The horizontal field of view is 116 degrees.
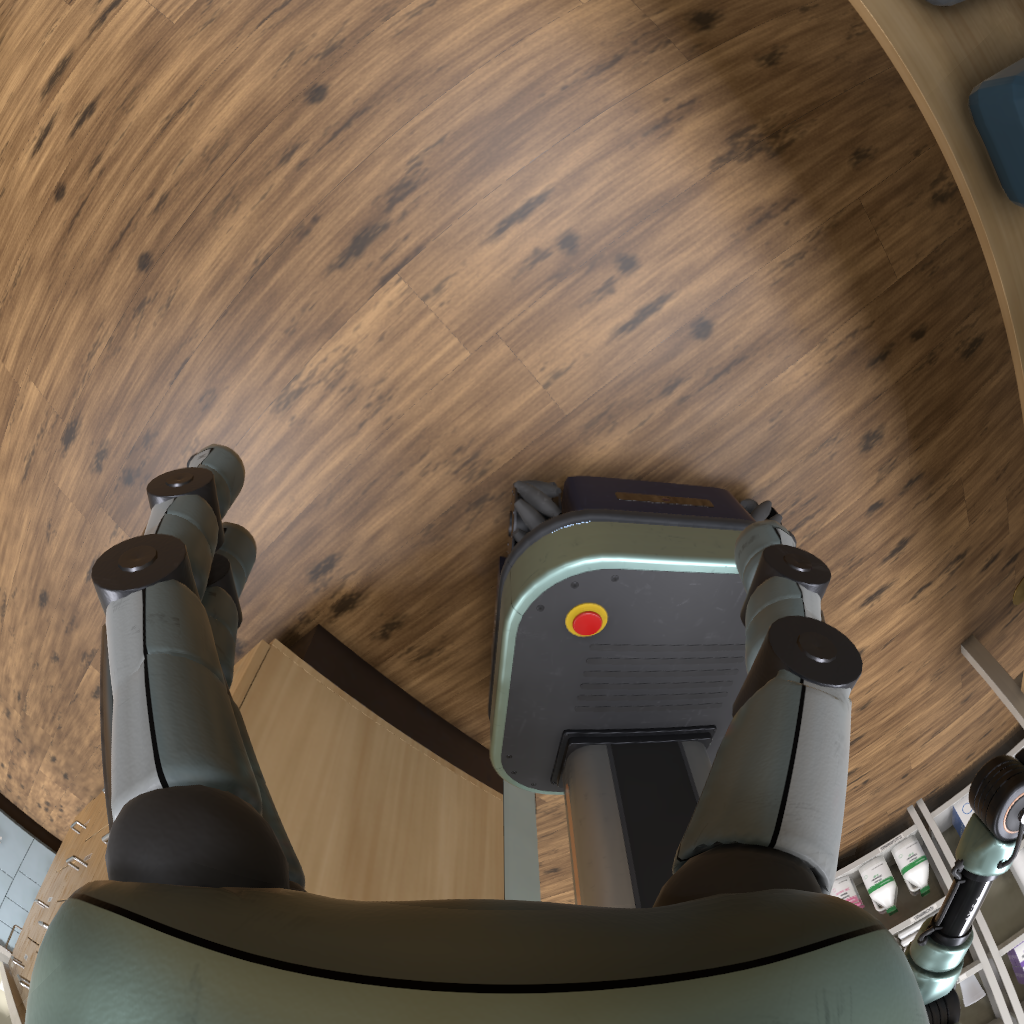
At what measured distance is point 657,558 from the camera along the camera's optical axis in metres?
0.525

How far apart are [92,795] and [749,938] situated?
2.401m

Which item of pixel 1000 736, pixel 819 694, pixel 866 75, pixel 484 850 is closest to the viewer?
pixel 819 694

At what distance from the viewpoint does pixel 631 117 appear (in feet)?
1.688

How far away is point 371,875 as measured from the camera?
0.590 m

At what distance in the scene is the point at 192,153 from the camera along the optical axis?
50.2 cm

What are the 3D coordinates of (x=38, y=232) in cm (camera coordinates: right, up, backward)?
(-82.9, 48.9, -51.0)

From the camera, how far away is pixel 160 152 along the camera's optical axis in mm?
492

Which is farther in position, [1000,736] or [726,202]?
[1000,736]

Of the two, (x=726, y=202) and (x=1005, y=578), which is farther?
(x=1005, y=578)

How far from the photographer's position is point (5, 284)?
0.538 meters

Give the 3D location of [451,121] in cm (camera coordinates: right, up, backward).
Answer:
(-7.8, 50.5, -51.7)

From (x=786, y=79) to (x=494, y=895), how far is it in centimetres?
141.2

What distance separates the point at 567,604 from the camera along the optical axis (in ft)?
1.788

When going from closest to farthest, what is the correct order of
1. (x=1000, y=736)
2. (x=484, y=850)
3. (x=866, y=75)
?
1. (x=866, y=75)
2. (x=484, y=850)
3. (x=1000, y=736)

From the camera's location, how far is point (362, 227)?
0.579 meters

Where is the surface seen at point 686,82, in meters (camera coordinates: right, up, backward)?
(0.237, 0.582, -0.485)

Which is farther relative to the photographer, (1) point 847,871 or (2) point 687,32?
(1) point 847,871

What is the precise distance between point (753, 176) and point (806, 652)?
2.420ft

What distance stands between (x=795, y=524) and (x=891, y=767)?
125.5 cm

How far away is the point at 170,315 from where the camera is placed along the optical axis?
611 millimetres

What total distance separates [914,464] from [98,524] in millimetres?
1579

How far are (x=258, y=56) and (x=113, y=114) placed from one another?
0.275 meters
